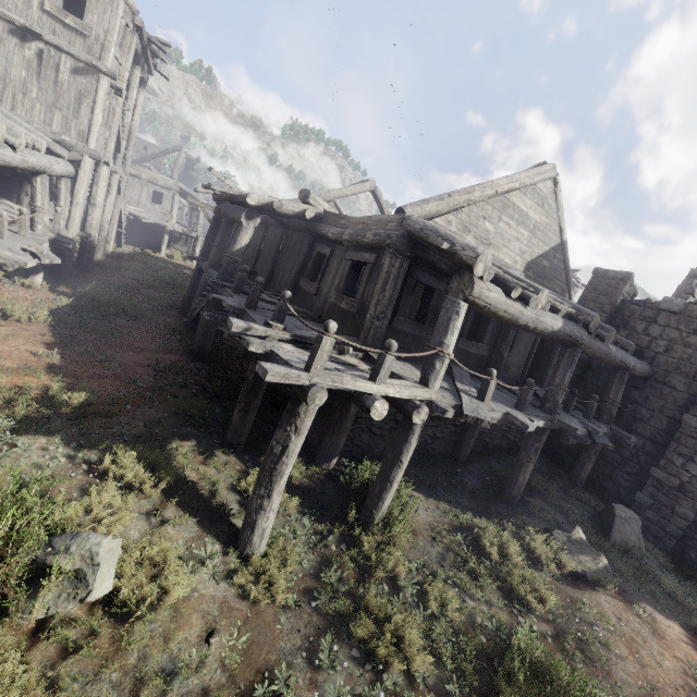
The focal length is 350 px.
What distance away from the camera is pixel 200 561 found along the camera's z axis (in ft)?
16.1

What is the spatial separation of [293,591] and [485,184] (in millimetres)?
9435

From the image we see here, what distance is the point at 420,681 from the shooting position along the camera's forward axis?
4371 mm

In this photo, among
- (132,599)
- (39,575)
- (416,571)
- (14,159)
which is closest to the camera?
(39,575)

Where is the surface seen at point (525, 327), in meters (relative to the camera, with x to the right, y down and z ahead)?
(3.77, -0.45, 7.43)

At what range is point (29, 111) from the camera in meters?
12.0

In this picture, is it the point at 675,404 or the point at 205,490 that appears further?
the point at 675,404

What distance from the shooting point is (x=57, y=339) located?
8508mm

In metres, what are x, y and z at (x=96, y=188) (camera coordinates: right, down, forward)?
(-10.82, -6.85, 14.95)

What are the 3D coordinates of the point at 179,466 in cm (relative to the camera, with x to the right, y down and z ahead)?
(-289, 201, 594)

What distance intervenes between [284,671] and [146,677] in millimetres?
1458

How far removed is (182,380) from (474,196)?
342 inches

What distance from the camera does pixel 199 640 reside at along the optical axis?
13.1 ft

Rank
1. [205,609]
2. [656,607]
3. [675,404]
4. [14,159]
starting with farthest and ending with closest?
[675,404], [14,159], [656,607], [205,609]

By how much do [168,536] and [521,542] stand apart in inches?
279

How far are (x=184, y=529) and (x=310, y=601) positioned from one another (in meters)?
2.10

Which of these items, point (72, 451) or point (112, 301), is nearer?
point (72, 451)

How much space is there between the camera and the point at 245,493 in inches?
246

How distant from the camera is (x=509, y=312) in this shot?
6848mm

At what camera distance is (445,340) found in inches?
242

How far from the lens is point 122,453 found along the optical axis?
5.34 m

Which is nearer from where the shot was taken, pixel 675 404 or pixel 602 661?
pixel 602 661

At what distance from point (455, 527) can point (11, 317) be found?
11832mm
